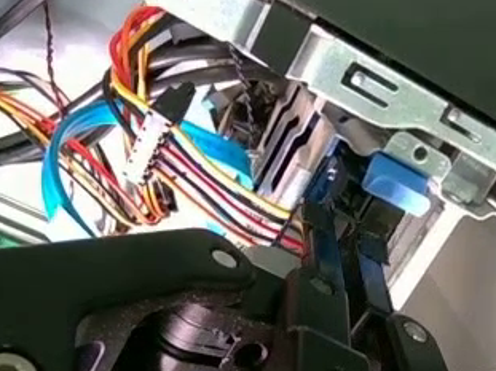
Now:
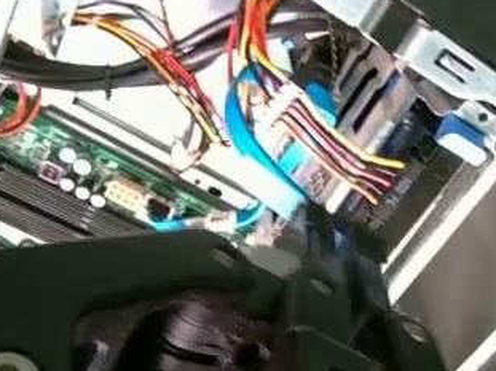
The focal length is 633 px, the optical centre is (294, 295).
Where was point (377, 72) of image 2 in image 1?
[298, 120]
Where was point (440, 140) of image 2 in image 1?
[370, 187]
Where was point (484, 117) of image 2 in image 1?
[421, 152]
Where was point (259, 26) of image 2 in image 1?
[120, 57]
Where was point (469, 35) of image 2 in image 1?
[382, 42]
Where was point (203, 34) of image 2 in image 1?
[93, 95]
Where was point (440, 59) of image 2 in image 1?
[350, 78]
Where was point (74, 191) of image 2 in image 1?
out of view
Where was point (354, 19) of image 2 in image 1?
[226, 32]
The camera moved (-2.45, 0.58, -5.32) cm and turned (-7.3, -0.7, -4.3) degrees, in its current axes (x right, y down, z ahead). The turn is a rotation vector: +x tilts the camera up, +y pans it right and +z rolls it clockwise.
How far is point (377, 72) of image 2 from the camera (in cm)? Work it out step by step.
Same point in image 1: (298, 120)
Lens distortion: small
Corrected for the turn = (298, 120) rotated by (7.3, 0.7, 4.3) degrees = (323, 31)
Parallax in x = 323 - 377 = -54 px
Pixels from centre = 323 - 294 = 29 px
Depth = (focal length * move right - pixels from centre * move ahead) / parallax = (633 * (-2.45) - 29 * (-5.32)) / (-54) = (-1550.85 - (-154.28)) / (-54) = -1396.57 / (-54) = 25.9 cm
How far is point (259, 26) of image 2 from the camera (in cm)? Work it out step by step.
Same point in image 1: (120, 57)
Lens distortion: small
Corrected for the turn = (120, 57) rotated by (7.3, 0.7, 4.3) degrees = (141, -52)
Parallax in x = 141 - 259 = -118 px
Pixels from centre = 141 - 294 = -153 px
Depth = (focal length * move right - pixels from centre * move ahead) / parallax = (633 * (-2.45) - (-153) * (-5.32)) / (-118) = (-1550.85 - 813.96) / (-118) = -2364.81 / (-118) = 20.0 cm
